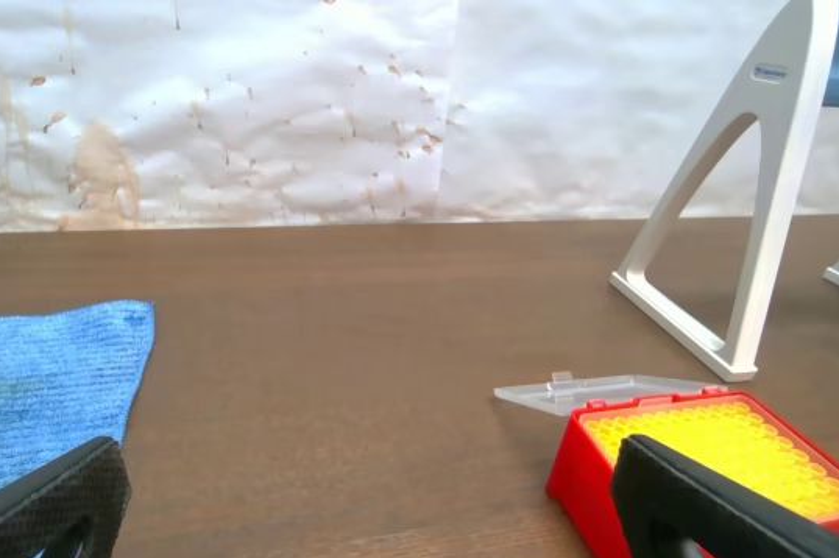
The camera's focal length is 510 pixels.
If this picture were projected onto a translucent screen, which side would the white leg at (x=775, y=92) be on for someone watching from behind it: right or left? Left
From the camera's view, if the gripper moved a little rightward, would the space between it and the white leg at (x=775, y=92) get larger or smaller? Smaller
